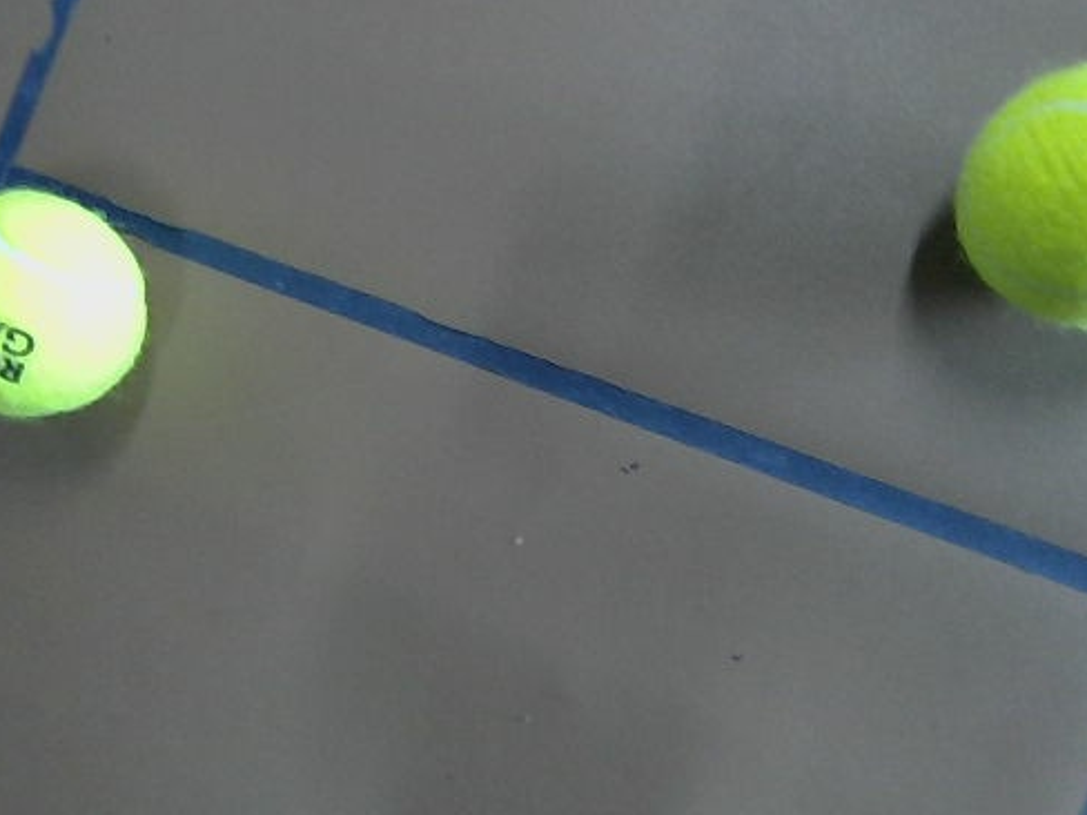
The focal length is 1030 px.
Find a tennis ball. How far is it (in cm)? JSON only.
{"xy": [25, 295], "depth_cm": 29.3}
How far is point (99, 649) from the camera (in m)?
0.342
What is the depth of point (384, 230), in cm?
34.1
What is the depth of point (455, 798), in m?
0.321
